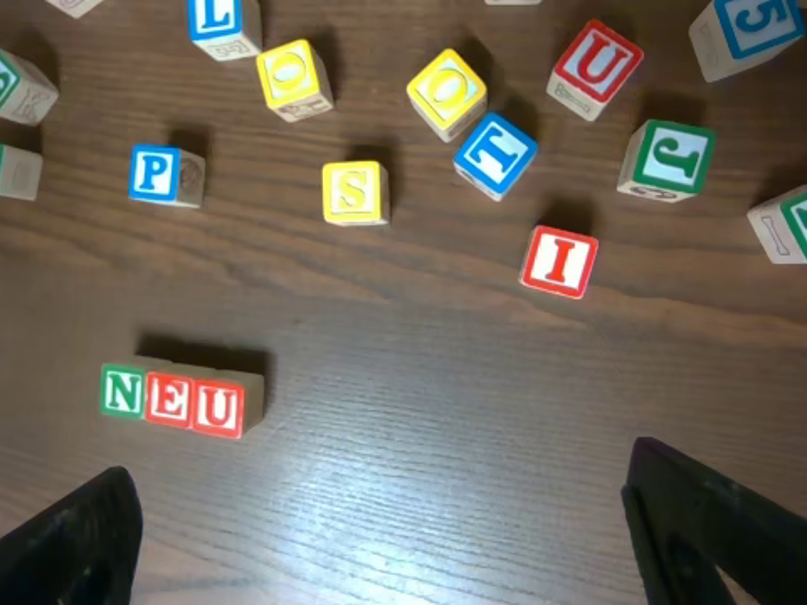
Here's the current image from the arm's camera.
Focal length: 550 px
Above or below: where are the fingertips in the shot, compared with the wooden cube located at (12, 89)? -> Below
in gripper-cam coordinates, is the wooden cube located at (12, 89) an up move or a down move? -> up
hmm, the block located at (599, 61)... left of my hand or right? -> right
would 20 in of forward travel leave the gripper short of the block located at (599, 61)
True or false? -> False
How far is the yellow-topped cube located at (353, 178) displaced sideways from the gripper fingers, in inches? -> left: 0.3
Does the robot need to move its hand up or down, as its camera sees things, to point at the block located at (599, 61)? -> up
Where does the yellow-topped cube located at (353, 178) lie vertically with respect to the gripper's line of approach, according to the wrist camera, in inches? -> up: 0.5
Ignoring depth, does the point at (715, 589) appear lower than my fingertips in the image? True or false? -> True
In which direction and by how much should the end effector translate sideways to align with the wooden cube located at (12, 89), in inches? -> left: 8.3
